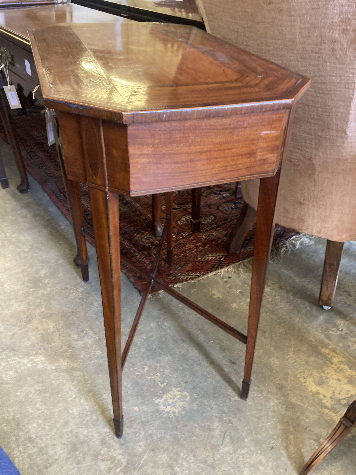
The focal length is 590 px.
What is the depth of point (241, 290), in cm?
171.2
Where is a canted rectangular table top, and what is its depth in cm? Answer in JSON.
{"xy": [155, 73], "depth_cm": 105.6}
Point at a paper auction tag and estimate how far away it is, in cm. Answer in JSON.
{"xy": [50, 127], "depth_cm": 148.2}
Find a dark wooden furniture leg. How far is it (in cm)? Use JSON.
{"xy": [110, 287], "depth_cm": 111.5}
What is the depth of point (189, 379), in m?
1.423
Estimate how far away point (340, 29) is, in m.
1.202
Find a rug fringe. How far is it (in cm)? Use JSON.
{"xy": [248, 262], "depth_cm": 183.0}
